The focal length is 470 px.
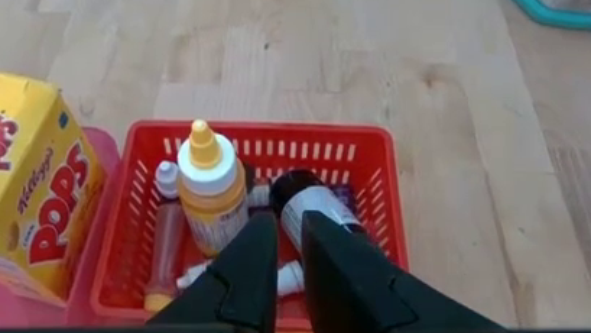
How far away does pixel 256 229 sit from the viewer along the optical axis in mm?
95

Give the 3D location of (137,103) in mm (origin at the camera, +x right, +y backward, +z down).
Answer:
(-120, -343, -48)

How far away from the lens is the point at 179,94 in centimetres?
34.9

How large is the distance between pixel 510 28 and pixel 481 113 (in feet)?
0.325

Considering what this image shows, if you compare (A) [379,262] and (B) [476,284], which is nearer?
(A) [379,262]

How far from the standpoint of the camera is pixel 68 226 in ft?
0.715

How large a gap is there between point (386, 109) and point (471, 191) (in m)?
0.082

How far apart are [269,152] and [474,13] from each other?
0.241m

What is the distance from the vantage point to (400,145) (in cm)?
33.8

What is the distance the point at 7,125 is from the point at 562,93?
1.217ft

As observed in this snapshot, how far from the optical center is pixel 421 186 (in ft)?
1.057

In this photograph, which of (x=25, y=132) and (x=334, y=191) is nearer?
(x=25, y=132)

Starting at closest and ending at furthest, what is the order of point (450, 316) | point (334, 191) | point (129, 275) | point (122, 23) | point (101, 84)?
point (450, 316) < point (129, 275) < point (334, 191) < point (101, 84) < point (122, 23)

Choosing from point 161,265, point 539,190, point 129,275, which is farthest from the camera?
point 539,190

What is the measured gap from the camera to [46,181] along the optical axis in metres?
0.197

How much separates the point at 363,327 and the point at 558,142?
1.080ft

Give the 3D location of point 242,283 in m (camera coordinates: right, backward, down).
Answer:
(-0.008, -0.071, 0.018)

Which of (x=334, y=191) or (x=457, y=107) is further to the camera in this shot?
(x=457, y=107)

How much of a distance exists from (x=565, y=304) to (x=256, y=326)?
0.930 feet

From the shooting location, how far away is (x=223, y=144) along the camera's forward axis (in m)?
0.212

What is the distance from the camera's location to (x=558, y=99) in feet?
1.202

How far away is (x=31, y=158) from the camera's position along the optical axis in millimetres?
185

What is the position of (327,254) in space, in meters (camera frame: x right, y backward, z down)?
(0.005, -0.085, 0.015)
